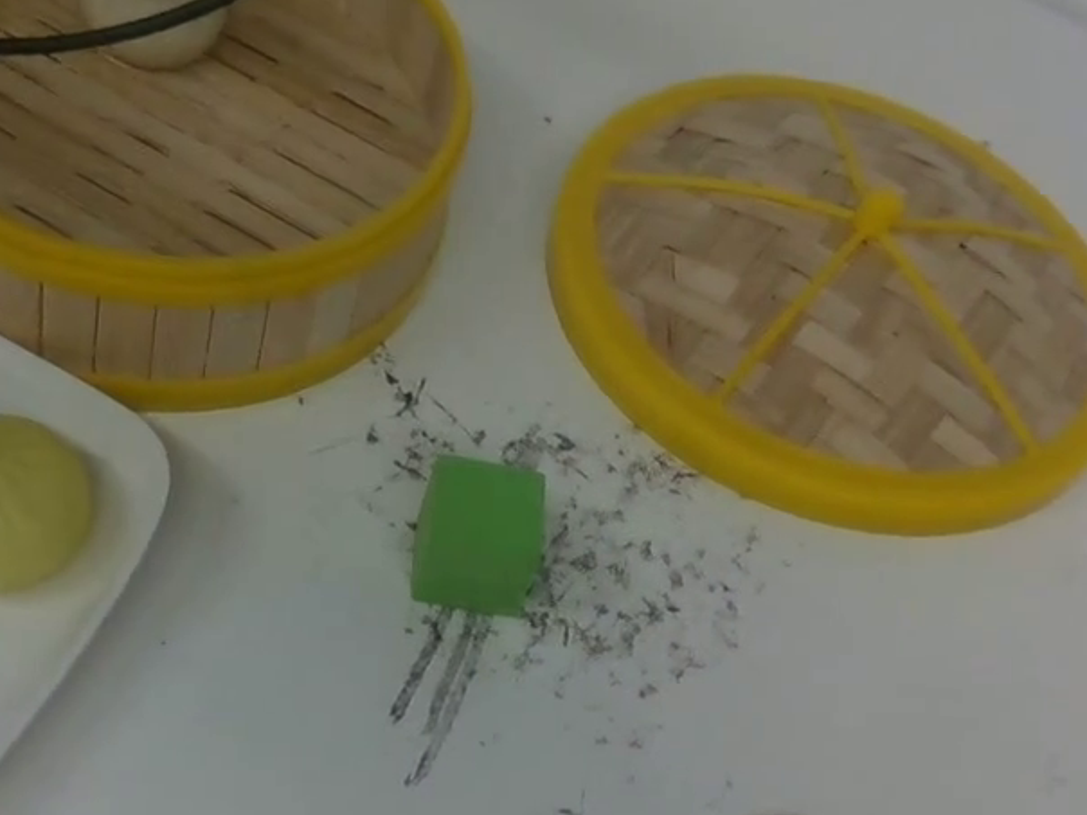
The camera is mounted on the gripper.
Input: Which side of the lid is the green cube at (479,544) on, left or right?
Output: left
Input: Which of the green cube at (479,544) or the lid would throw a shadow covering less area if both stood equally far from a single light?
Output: the green cube
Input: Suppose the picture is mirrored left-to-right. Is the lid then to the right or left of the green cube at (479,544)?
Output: left
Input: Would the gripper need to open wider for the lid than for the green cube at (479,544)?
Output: yes
